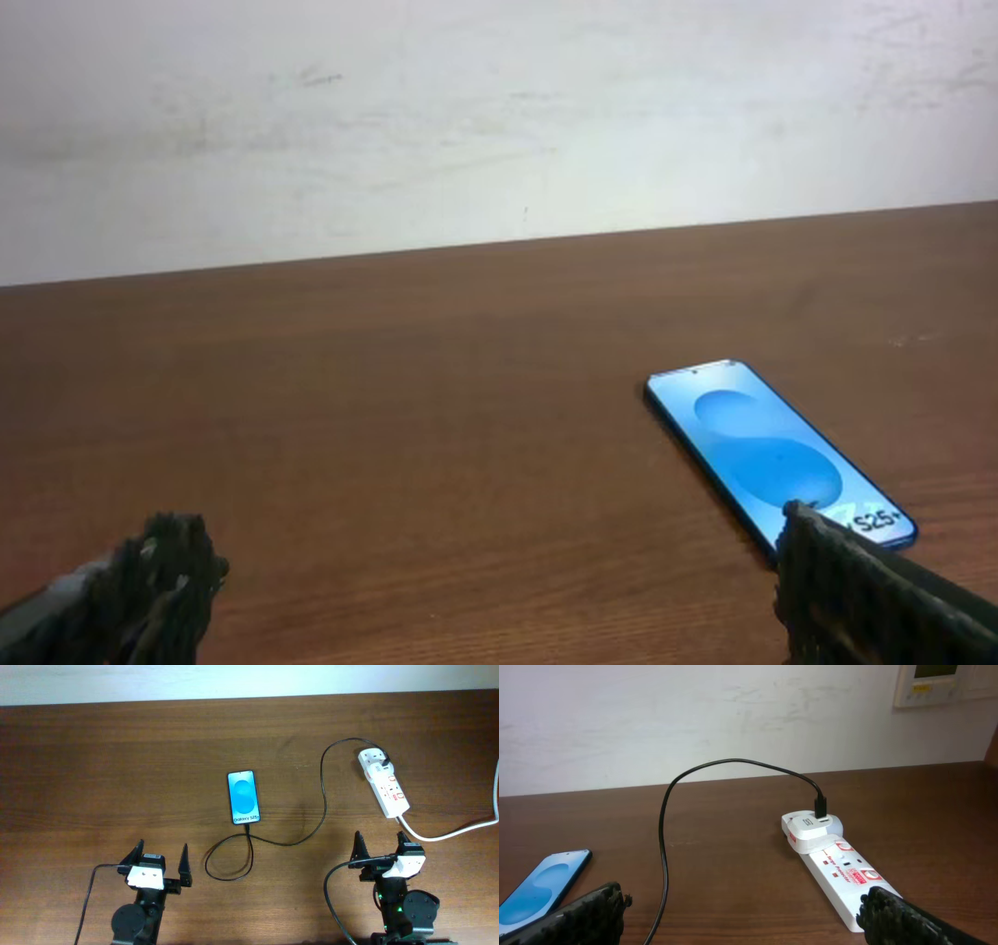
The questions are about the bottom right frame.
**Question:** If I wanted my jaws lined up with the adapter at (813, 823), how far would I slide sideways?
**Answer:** right: 8.3 centimeters

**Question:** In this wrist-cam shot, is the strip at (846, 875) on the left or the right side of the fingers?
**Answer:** right

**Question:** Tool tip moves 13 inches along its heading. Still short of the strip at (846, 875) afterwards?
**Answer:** no

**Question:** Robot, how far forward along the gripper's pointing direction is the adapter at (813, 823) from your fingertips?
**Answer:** 21.3 centimeters

